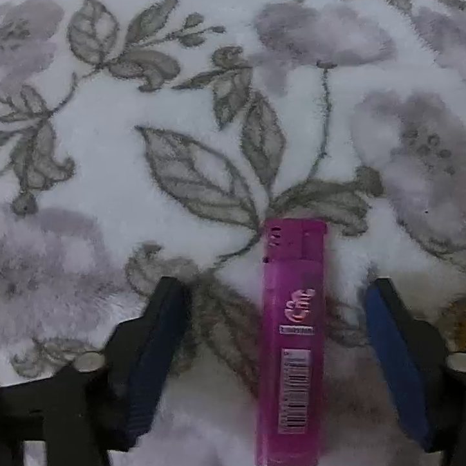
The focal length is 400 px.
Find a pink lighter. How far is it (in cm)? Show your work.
Position in the image: (291, 345)
Opposite edges: (260, 342), (324, 345)
Size in pixels = sqrt((324 - 260)**2 + (345 - 342)**2) = 64 px
Real size ~ 1.9 cm
Distance from the camera = focal length * real size / size in pixels = 400 * 1.9 / 64 = 11.9 cm
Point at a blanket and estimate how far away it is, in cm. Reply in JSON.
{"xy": [81, 130], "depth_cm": 14.3}
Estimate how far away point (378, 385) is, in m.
0.117
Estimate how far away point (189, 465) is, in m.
0.100
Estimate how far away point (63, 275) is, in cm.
12.0
